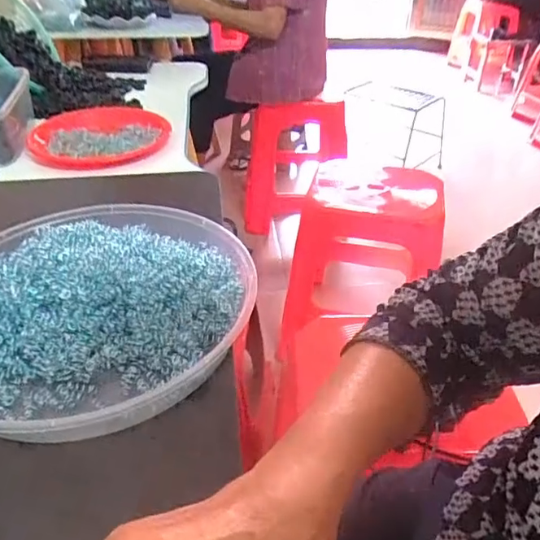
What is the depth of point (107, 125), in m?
0.87
